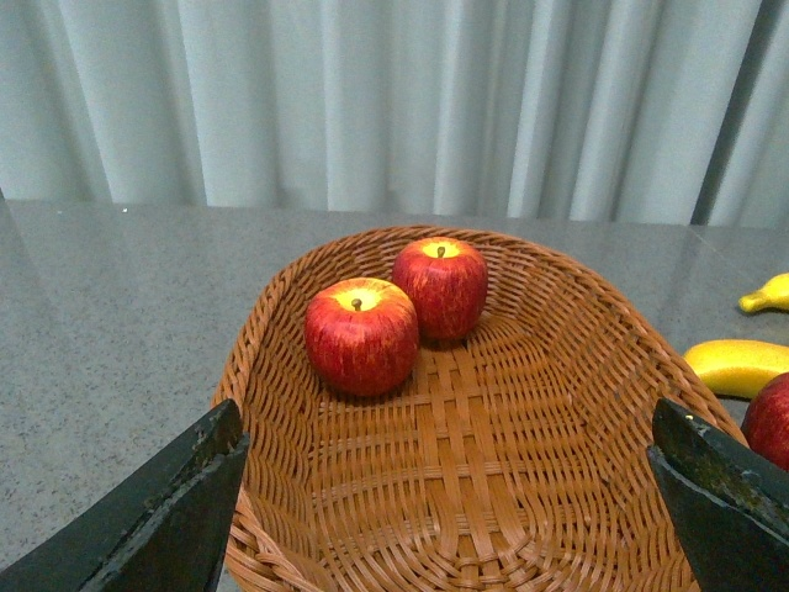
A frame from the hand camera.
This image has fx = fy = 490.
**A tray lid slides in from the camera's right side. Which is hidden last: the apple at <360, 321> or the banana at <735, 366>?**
The apple

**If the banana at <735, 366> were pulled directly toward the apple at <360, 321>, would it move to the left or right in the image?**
Left

